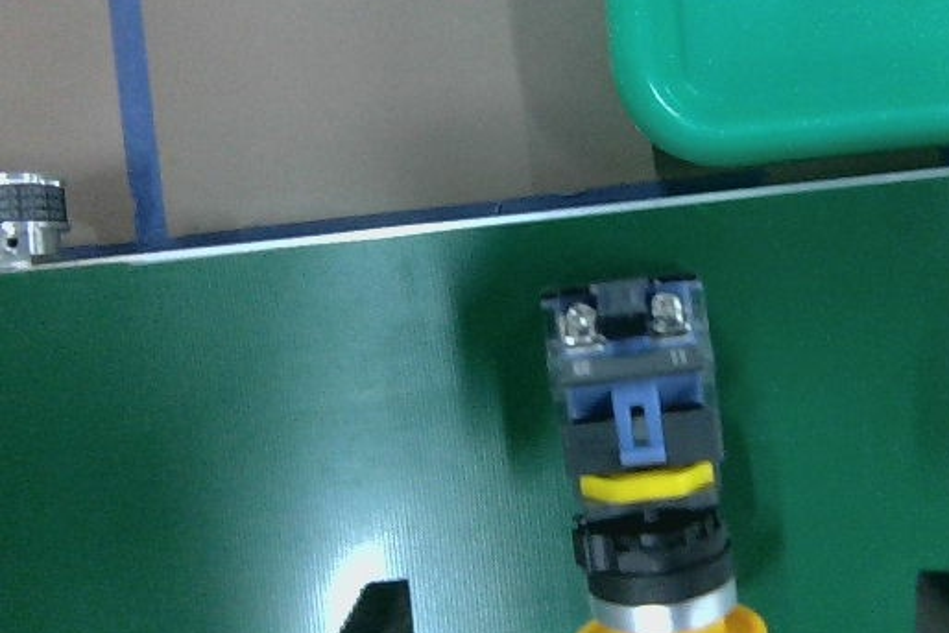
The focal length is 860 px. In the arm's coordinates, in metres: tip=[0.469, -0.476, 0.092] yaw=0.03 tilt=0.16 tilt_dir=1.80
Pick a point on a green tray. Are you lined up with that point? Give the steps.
Green tray: pixel (818, 0)
Where the gripper would land: (657, 592)
Offset right in the picture ≈ 0.053 m
Offset up in the picture ≈ 0.143 m
Picture right, in the arm's axes = (cos(yaw), sin(yaw)) = (cos(0.03), sin(0.03)) = (1.000, 0.030)
Picture up, in the arm's axes = (-sin(yaw), cos(yaw)) = (-0.030, 1.000)
Move = offset right × picture right + offset up × picture up = 0.053 × (1.000, 0.030) + 0.143 × (-0.030, 1.000) = (0.049, 0.145) m
Target = tip + move = (0.469, -0.476) + (0.049, 0.145) = (0.518, -0.331) m
Length of the move = √(0.049² + 0.145²) = 0.153 m
Lined up (within 0.02 m)? 0.153 ≥ 0.02, so no
